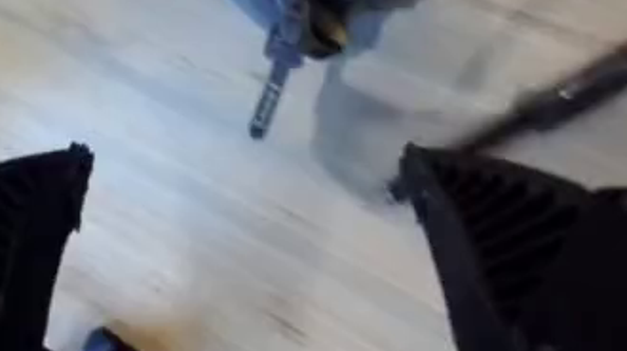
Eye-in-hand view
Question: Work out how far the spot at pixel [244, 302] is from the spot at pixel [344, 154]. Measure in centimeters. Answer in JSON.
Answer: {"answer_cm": 11.0}

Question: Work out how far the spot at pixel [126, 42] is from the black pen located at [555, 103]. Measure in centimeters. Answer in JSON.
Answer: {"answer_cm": 23.1}

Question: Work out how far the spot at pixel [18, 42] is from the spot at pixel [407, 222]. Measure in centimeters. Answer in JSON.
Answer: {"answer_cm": 26.2}

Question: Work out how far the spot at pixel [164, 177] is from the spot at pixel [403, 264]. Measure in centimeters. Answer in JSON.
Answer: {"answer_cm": 14.5}

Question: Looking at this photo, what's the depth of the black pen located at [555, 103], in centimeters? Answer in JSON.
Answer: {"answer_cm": 31.9}

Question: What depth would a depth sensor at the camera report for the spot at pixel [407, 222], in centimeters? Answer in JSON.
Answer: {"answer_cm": 36.3}

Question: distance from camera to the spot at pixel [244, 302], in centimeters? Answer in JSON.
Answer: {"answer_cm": 40.8}

